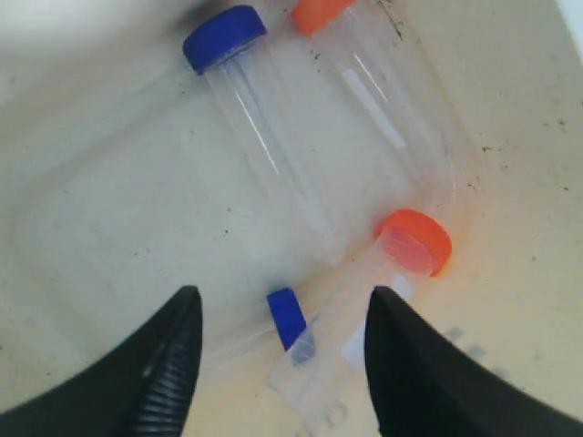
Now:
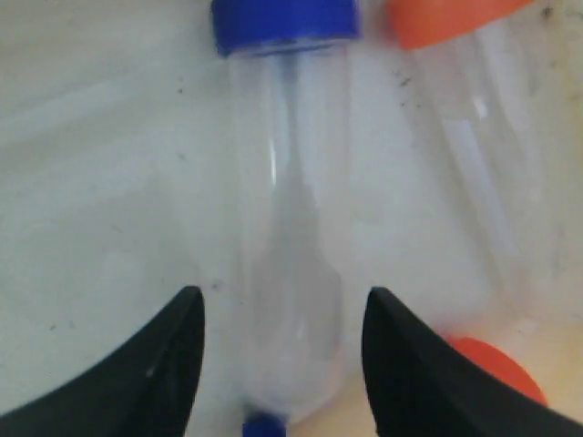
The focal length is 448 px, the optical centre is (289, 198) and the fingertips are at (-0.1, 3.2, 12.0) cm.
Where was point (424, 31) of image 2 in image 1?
[312, 22]
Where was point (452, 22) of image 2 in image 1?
[324, 13]
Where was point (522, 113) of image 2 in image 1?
[383, 56]
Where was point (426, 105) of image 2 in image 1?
[332, 67]
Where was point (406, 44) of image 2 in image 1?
[306, 32]
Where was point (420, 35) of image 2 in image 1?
[311, 25]
